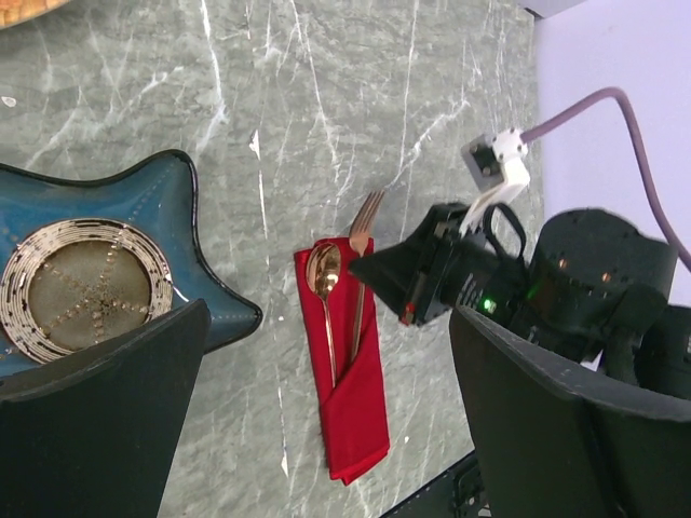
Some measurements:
Prompt: how far in front of the tool tip is the fork located at (358, 237), along the approach
(A) 71 mm
(B) 102 mm
(C) 147 mm
(D) 212 mm
Response: (D)

Prompt: Guess how far the spoon located at (325, 258) is from the lens.
(A) 406 mm
(B) 599 mm
(C) 1301 mm
(D) 882 mm
Response: (A)

Prompt: Where does the spoon located at (325, 258) sit, left or right, with respect to the gripper?
(A) left
(B) right
Response: (A)

Prompt: Is the fork located at (358, 237) positioned to the left or right of the gripper in this frame?
(A) left
(B) right
Response: (B)

